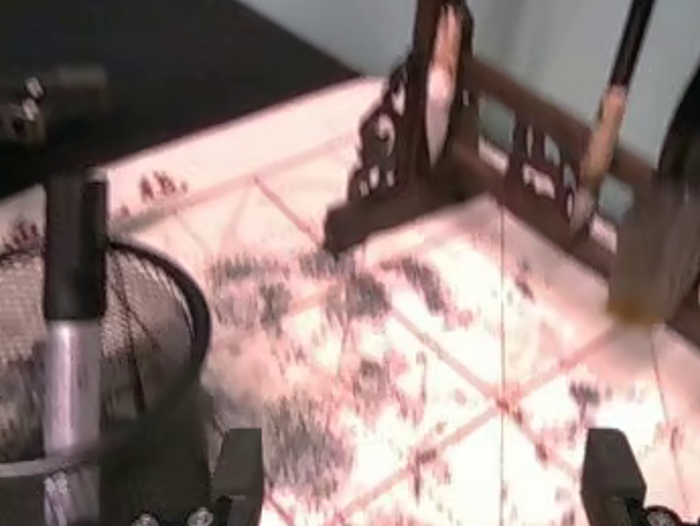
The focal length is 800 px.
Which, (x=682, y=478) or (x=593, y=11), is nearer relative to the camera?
(x=682, y=478)

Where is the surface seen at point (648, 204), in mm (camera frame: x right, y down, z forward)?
(98, -19, 258)

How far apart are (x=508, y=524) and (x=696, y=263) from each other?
0.383 ft

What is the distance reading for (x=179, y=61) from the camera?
1.789 ft

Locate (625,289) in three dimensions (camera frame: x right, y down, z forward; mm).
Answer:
(98, 9, 281)

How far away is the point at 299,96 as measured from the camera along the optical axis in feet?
1.696

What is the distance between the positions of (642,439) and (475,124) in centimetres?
16.3

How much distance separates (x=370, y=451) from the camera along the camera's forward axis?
0.318 metres

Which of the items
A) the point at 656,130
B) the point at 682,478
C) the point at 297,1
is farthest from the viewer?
the point at 297,1

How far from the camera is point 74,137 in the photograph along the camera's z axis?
0.471 meters

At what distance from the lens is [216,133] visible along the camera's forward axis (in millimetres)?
482

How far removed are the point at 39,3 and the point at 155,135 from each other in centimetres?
21.2

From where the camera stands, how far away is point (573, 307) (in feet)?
1.252

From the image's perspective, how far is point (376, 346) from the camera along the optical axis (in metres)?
0.359

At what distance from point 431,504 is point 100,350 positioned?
5.26 inches

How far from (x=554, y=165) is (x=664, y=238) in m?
0.081

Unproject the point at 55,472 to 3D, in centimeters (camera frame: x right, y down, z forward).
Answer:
(-7.1, 5.0, 20.0)

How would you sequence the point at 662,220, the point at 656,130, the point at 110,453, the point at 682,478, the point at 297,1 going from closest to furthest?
1. the point at 110,453
2. the point at 662,220
3. the point at 682,478
4. the point at 656,130
5. the point at 297,1

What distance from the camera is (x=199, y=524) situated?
0.466ft

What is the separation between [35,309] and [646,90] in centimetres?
29.9

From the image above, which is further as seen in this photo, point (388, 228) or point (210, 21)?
point (210, 21)

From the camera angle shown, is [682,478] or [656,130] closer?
[682,478]

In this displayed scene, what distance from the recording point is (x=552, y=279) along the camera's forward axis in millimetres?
397
